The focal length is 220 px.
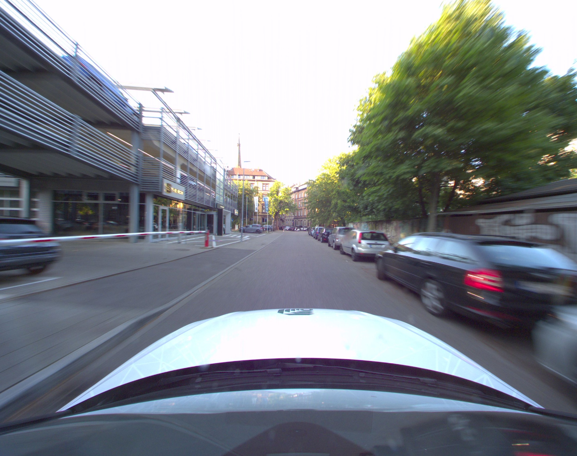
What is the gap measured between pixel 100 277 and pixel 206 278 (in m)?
2.55

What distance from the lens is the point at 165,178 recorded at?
14425mm

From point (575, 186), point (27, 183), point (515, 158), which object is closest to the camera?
point (575, 186)

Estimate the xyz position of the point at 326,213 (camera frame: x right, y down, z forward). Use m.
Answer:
(5.00, -1.86, 31.54)

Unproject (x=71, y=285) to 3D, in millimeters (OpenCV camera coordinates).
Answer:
(-4892, 1289, 4785)

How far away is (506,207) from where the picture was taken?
7.18 metres

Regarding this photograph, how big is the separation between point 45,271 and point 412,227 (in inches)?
649

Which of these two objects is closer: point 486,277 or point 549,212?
point 486,277

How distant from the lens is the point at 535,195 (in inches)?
307

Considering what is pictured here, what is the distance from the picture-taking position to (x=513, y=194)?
9.19 meters

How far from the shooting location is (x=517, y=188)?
32.5ft

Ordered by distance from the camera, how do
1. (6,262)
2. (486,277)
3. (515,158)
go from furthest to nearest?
(515,158), (6,262), (486,277)

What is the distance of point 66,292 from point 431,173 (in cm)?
1216

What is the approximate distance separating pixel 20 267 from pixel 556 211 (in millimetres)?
14189

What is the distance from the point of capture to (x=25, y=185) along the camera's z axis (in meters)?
13.3

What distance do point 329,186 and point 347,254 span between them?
67.0ft

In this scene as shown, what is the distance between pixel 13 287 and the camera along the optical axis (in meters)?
4.44

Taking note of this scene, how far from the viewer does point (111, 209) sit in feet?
102

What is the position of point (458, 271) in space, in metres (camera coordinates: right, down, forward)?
(2.58, 0.69, 3.37)

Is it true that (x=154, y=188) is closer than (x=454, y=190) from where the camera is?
Yes

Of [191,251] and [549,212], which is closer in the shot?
[549,212]

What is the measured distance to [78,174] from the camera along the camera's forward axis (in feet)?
41.7

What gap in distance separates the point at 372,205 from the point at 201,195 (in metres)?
16.1
